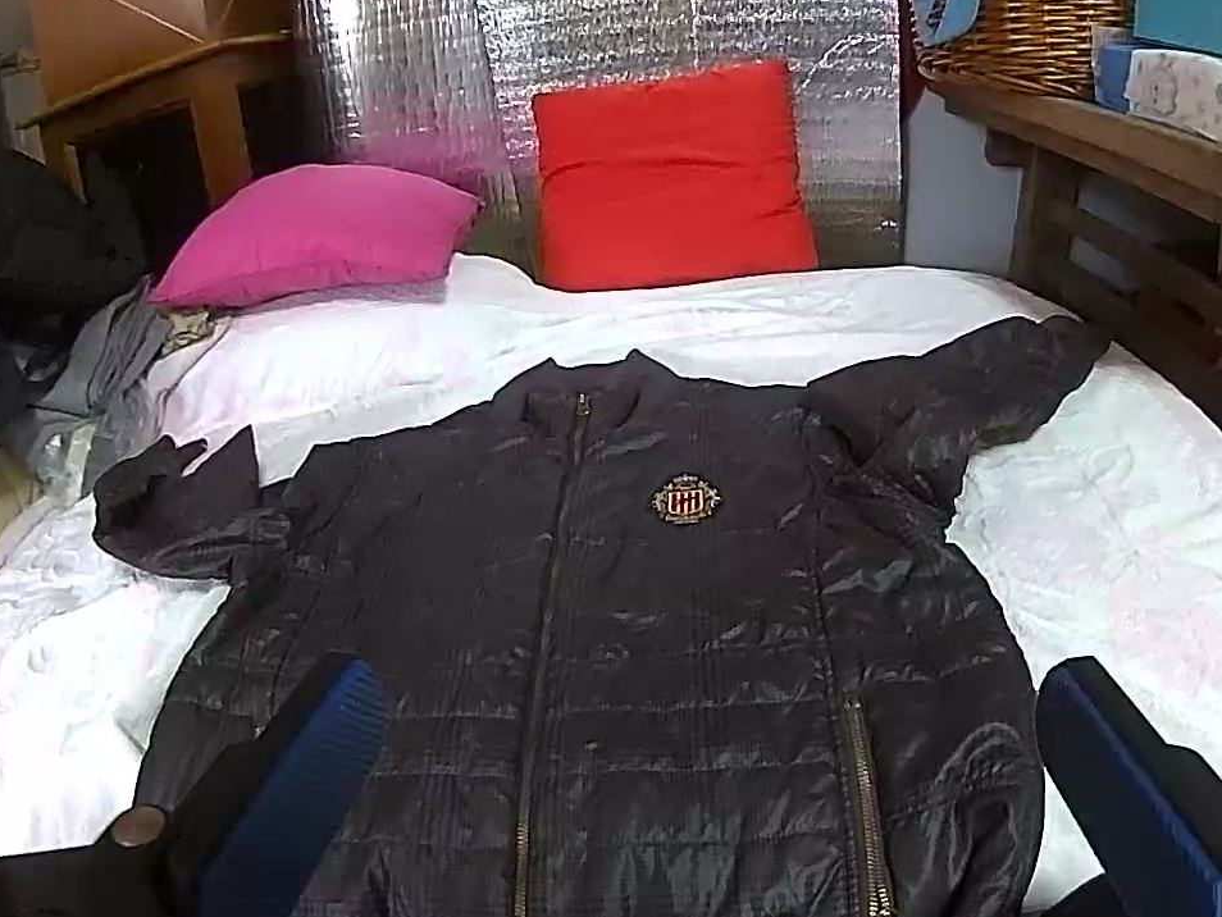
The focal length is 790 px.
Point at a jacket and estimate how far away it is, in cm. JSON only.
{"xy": [685, 843], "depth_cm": 34.7}
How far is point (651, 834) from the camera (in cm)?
35.1
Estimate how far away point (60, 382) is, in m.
0.70
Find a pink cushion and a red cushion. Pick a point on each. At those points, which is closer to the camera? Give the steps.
Pink cushion: pixel (315, 224), depth ~ 87.0 cm
Red cushion: pixel (664, 183), depth ~ 114.7 cm
Comparison: 87.0 < 114.7
Closer to the camera: pink cushion
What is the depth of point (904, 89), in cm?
122.4
